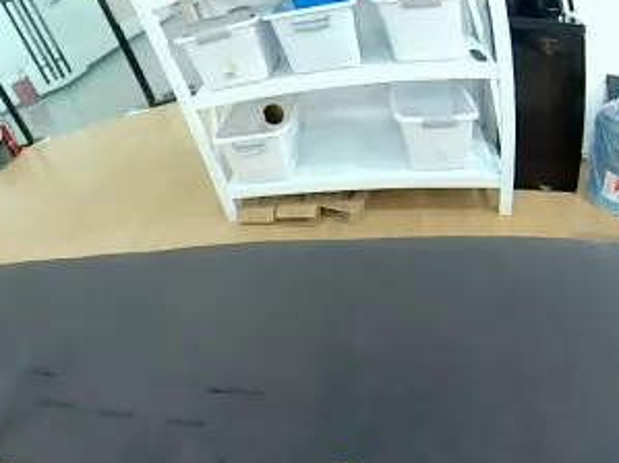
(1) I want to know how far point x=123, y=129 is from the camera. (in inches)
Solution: Somewhere near 128.1 inches.
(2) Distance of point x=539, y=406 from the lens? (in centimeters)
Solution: Roughly 26.6 centimeters.
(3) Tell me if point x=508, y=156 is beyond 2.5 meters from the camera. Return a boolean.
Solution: False
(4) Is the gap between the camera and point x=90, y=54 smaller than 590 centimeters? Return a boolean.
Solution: True
